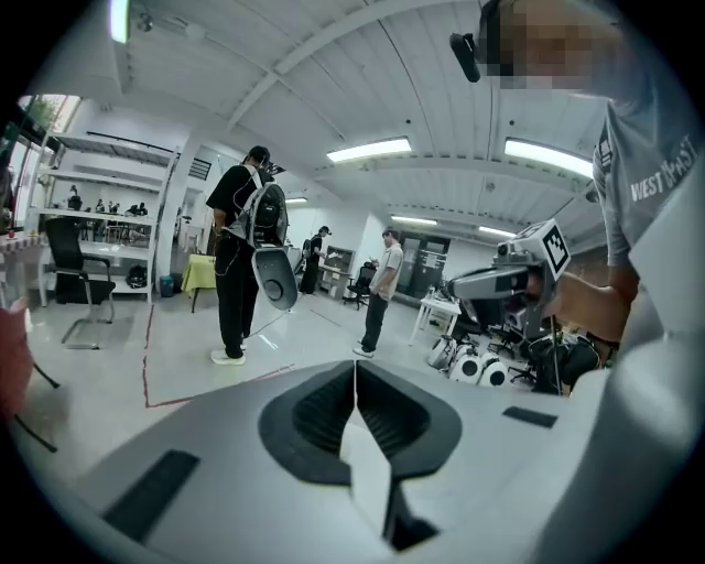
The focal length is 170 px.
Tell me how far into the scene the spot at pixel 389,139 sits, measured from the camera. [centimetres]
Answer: The spot at pixel 389,139 sits about 145.8 centimetres away.
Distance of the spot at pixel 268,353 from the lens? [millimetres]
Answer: The spot at pixel 268,353 sits about 1445 millimetres away.
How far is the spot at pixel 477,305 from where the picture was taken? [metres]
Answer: Roughly 0.209 metres from the viewpoint.
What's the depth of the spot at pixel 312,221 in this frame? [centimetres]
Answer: It's roughly 474.4 centimetres from the lens.
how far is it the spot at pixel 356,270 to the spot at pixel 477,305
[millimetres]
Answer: It's about 4002 millimetres.
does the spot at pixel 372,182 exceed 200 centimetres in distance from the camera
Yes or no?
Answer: yes
